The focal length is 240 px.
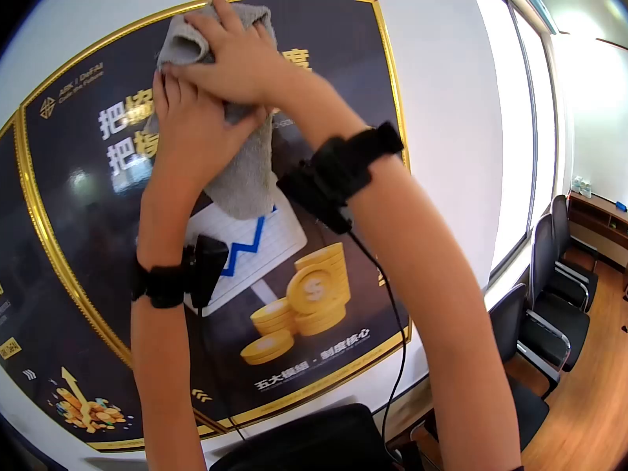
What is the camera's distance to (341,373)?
44.9cm

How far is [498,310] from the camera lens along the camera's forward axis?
1.810 feet

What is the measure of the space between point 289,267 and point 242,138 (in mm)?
174

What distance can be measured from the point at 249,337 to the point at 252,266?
11.4 cm

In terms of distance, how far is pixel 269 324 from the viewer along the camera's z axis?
1.055ft

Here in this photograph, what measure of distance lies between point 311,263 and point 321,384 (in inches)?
11.91

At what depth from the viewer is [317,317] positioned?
1.169 feet

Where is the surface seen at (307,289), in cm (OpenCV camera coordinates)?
(-1.0, 7.5, 33.2)

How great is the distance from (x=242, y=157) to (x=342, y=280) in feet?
0.733

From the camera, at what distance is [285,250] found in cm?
29.7

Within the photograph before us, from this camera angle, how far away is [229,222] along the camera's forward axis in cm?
25.5

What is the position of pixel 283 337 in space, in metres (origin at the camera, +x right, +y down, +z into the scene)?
(-0.047, 0.154, 0.340)

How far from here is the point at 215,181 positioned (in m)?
0.217

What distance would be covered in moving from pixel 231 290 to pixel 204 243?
8.8cm

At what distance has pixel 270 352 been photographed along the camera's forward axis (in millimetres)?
337

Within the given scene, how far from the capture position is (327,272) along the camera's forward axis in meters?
0.336

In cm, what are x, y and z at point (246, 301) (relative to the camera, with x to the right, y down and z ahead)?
(-8.8, 8.5, 29.7)
